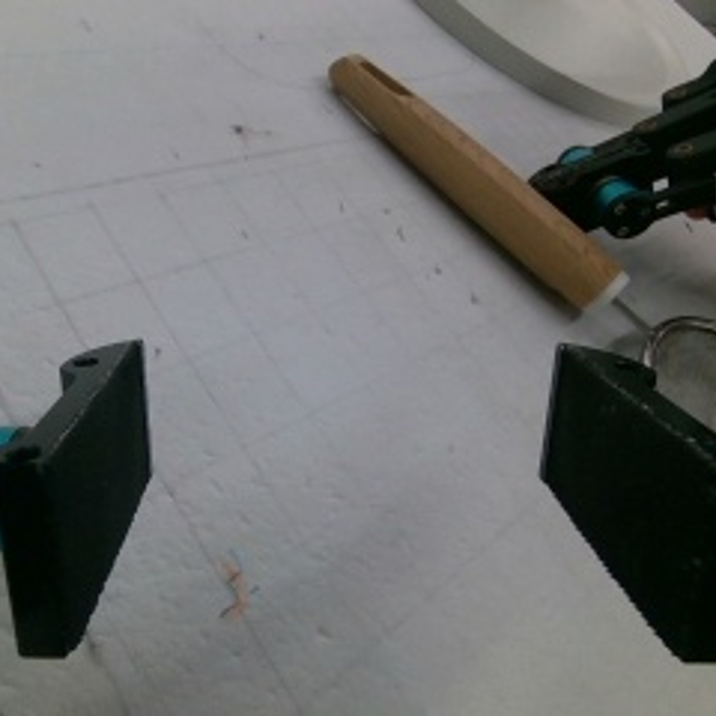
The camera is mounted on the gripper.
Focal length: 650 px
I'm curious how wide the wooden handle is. approximately 2.0 centimeters
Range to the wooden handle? approximately 21.0 centimeters
